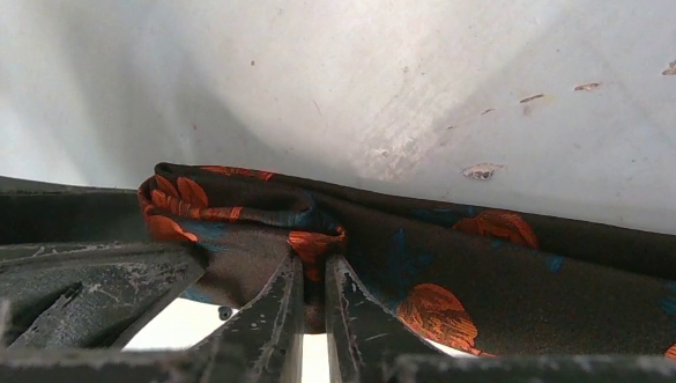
Would you say the spot at 510,41 or the spot at 168,38 is farther from the camera? Answer: The spot at 168,38
The spot at 93,192 and the spot at 611,348: which is further from the camera? Answer: The spot at 93,192
Given 0.28 m, is the spot at 492,163 nearer the camera than that? Answer: Yes
please estimate depth for the spot at 147,193
(in m) A rough figure will do. Answer: About 0.16 m
What depth would a depth sensor at the camera report for the spot at 592,116 (m)? A rough figure will do. Answer: About 0.11 m
Give me the direct distance from the spot at 510,41 to the spot at 93,192. (in m) A rough figure will do. Answer: About 0.14 m
